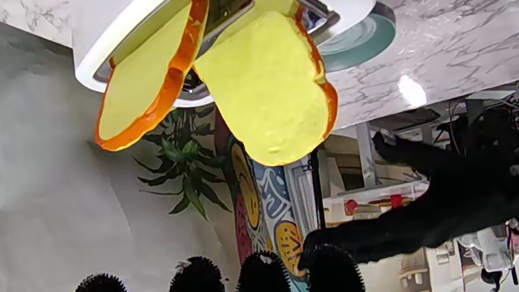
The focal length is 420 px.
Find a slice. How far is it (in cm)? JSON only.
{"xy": [148, 73], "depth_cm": 25.7}
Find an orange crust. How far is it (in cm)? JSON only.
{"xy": [179, 63], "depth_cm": 24.1}
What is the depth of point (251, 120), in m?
0.32
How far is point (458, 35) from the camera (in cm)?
68.0
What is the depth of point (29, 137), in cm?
84.0
